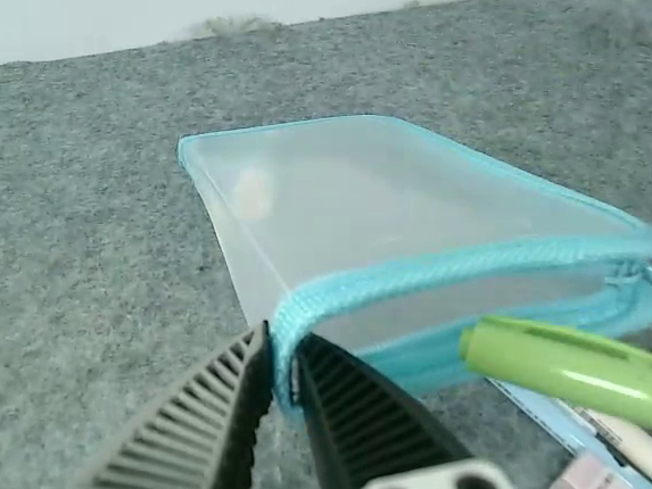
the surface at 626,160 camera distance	29 cm
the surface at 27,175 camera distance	34 cm
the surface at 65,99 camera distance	39 cm
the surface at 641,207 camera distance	27 cm
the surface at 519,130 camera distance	33 cm
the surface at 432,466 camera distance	8 cm
